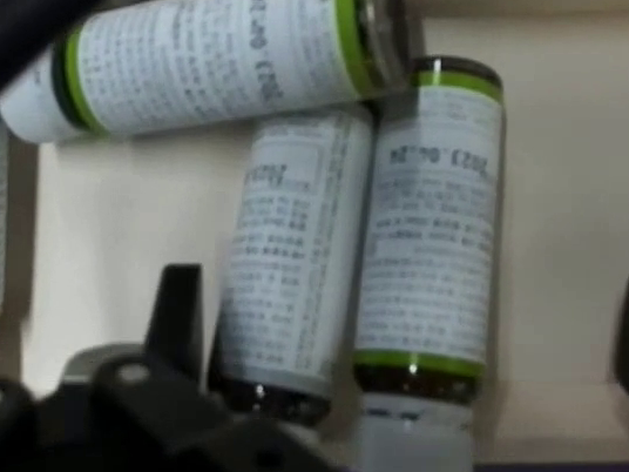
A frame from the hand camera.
### For this photo, is point 562,335 or point 183,454 closer to the camera? Answer in a sentence.
For point 562,335 versus point 183,454, closer to the camera is point 183,454.

### How distant is point 127,156 from point 567,420 in centimeters? Round it. Answer in a sentence.
The 3D distance between point 567,420 and point 127,156 comes to 11 cm.

### Distance of point 410,196 relative to point 135,191 in centimeters? Round it. Answer in a sentence.
The Euclidean distance from point 135,191 to point 410,196 measures 6 cm.

### From point 562,335, how far is point 197,113 in centimeters? Round it. Answer in a sentence.
Measured in 3D, the distance from point 562,335 to point 197,113 is 9 cm.

### From this vantage point, how far off is point 410,196 in centimeters? Round it. Answer in a sentence.
From the look of it, point 410,196 is 17 cm from the camera.

### I wonder if point 567,420 is further away from the camera than point 197,113.
yes

### How far is point 135,191 from where the picture was taken in centimeters? Round it. Answer in a sentence.
Point 135,191 has a depth from the camera of 19 cm.

### depth of point 127,156
Answer in centimeters. Round it. Answer in a sentence.
Along the camera's viewing axis, point 127,156 is 19 cm out.

